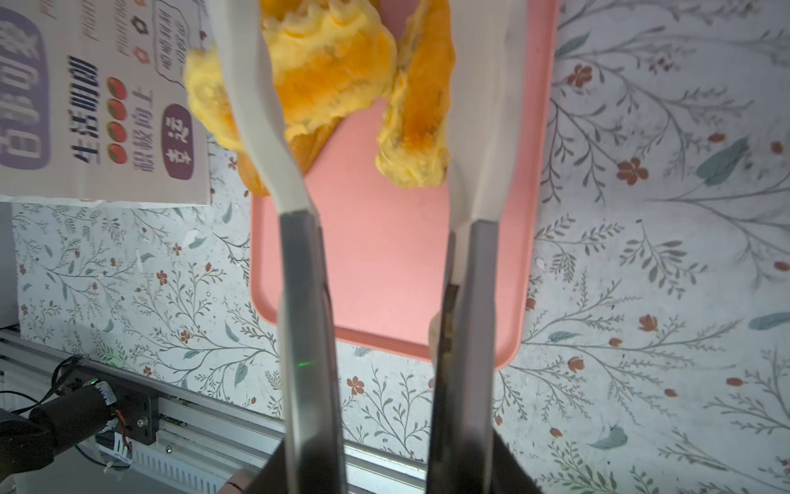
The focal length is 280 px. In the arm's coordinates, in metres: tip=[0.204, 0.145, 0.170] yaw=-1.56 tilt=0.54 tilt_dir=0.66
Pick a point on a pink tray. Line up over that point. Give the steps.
Pink tray: at (385, 225)
Spot straight below the gripper: (389, 398)
Error right in the image ≈ -0.059 m
Error up in the image ≈ 0.057 m
Image right, in the arm's axes = (cos(yaw), sin(yaw)) = (cos(-1.56), sin(-1.56)) = (0.011, -1.000)
Image up, in the arm's axes = (-sin(yaw), cos(yaw)) = (1.000, 0.011)
Move = error right · image right + error up · image up = -0.059 · (0.011, -1.000) + 0.057 · (1.000, 0.011) = (0.056, 0.060) m
New position = tip + move = (0.204, 0.145) + (0.056, 0.060) = (0.260, 0.205) m
Distance to move = √(0.056² + 0.060²) = 0.082 m
Lined up already (within 0.02 m)? 0.082 ≥ 0.02, so no
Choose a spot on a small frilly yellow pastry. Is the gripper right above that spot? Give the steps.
Small frilly yellow pastry: at (412, 158)
Spot straight below the gripper: (389, 398)
Error right in the image ≈ -0.022 m (as if seen from straight overhead; perspective puts the point's pixel right of the landing spot)
Error up in the image ≈ 0.102 m
Image right, in the arm's axes = (cos(yaw), sin(yaw)) = (cos(-1.56), sin(-1.56)) = (0.011, -1.000)
Image up, in the arm's axes = (-sin(yaw), cos(yaw)) = (1.000, 0.011)
Move = error right · image right + error up · image up = -0.022 · (0.011, -1.000) + 0.102 · (1.000, 0.011) = (0.102, 0.023) m
New position = tip + move = (0.204, 0.145) + (0.102, 0.023) = (0.306, 0.168) m
Distance to move = √(0.102² + 0.023²) = 0.105 m
Lined up (within 0.02 m)? 0.105 ≥ 0.02, so no
